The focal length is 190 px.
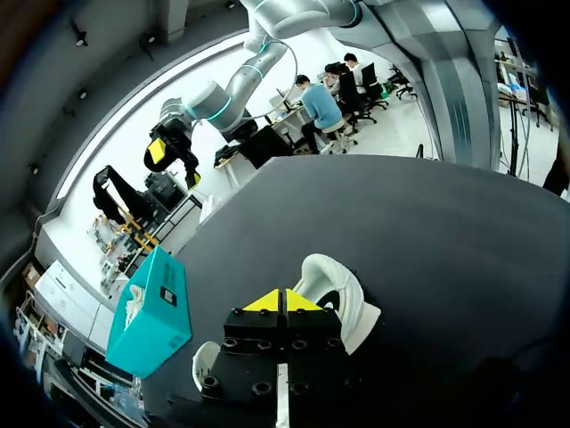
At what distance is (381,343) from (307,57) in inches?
177.22

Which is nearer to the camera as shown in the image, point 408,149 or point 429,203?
point 429,203

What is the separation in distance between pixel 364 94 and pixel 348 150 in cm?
134.9

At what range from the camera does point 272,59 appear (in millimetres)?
501

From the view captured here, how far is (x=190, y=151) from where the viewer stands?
1.150 feet

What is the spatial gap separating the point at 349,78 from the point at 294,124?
1.18 m

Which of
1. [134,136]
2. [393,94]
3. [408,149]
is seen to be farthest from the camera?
[393,94]

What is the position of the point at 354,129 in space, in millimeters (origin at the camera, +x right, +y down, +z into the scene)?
(1186, -1473, 2727)

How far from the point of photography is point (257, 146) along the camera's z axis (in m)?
1.85

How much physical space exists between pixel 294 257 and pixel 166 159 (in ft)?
1.12

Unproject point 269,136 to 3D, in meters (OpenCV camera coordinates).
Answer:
(-0.149, -0.856, 1.848)

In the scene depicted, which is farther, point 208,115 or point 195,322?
point 208,115

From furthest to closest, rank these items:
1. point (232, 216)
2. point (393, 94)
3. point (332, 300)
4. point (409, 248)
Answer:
1. point (393, 94)
2. point (232, 216)
3. point (409, 248)
4. point (332, 300)

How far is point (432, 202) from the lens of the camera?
254 mm

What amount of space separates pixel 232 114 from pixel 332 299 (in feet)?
1.68

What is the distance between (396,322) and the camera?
0.17 meters

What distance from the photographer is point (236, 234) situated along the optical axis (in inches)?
22.90

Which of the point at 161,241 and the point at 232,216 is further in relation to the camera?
the point at 161,241

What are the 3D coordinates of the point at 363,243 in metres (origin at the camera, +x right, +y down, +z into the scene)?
(0.134, 0.043, 0.294)

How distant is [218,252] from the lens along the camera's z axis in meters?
0.56

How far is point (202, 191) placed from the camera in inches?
111.34

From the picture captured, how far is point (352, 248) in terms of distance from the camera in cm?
30.2

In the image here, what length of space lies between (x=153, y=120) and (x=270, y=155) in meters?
2.10
